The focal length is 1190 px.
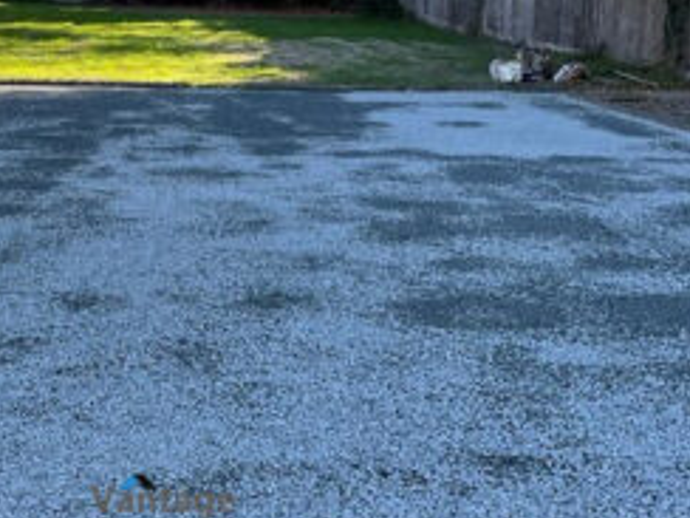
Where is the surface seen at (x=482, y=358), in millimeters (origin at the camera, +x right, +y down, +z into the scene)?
(511, 380, 4642)

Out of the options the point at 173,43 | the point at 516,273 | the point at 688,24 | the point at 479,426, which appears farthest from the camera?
the point at 173,43

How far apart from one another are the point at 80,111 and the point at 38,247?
18.2 ft

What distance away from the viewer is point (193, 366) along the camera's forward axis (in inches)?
170

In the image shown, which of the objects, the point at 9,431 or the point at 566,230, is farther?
the point at 566,230

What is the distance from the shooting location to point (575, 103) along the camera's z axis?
13345 millimetres

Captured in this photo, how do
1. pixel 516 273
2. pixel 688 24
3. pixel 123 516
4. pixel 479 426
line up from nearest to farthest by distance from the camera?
pixel 123 516 → pixel 479 426 → pixel 516 273 → pixel 688 24

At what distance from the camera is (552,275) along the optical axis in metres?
5.96

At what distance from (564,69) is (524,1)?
630 cm

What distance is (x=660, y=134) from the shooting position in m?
11.2

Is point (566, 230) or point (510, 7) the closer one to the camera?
point (566, 230)

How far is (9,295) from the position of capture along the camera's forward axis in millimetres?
5086

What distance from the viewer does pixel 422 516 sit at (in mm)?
3217

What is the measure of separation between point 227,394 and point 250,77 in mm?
11144

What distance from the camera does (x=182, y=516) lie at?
3.10 meters

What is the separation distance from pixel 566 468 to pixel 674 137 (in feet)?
25.8

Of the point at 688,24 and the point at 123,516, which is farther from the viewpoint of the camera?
the point at 688,24

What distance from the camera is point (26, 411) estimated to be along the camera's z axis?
3756 millimetres

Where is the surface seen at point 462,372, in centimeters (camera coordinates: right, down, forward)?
(42, 42, 446)

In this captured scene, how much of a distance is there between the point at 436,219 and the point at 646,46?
10.6 meters

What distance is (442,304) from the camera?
5343mm

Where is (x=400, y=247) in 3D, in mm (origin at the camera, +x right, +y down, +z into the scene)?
(277, -56, 6362)

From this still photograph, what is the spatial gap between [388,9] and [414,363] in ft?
88.9
